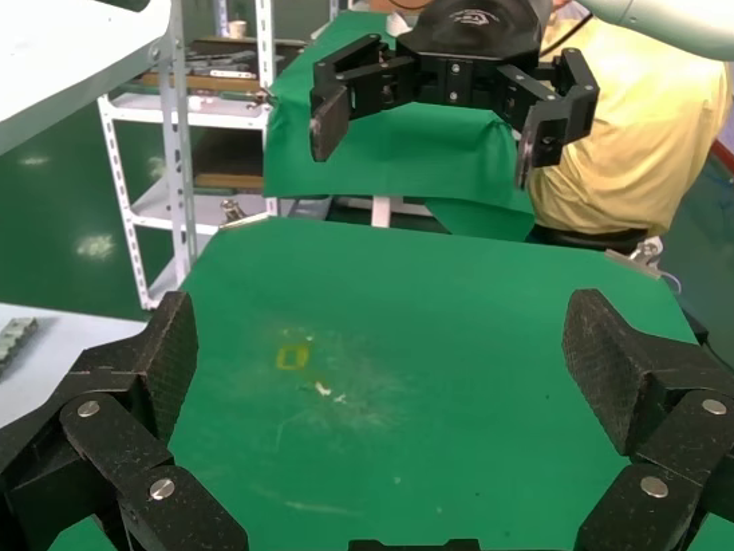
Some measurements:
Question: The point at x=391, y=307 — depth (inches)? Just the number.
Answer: 26.7

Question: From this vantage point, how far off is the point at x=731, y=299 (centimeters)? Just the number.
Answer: 240.6

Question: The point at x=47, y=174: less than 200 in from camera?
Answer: yes

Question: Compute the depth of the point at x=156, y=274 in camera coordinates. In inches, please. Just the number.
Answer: 80.4

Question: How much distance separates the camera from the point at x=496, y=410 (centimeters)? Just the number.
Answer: 55.9

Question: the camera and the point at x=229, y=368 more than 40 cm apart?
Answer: yes

